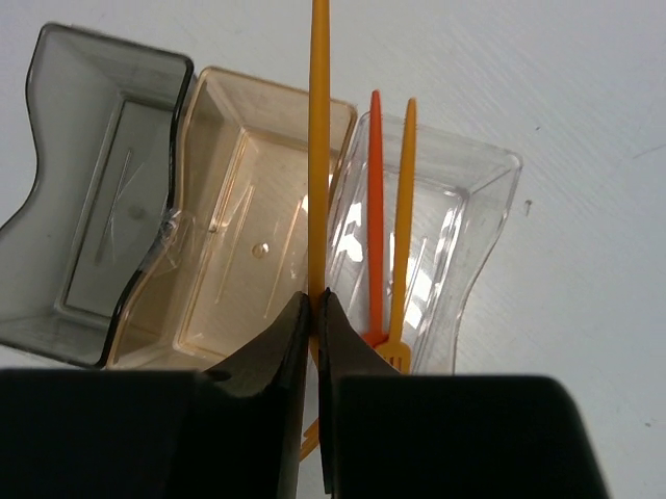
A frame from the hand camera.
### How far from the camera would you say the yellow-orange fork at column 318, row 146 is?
12.4 centimeters

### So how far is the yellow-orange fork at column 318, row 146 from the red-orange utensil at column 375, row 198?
8.0 centimeters

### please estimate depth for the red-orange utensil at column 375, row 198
20.0 centimeters

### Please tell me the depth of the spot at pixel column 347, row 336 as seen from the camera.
10.0 centimeters

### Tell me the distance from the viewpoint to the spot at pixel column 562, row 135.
25.9 centimeters

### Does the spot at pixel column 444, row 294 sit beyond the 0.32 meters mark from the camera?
No

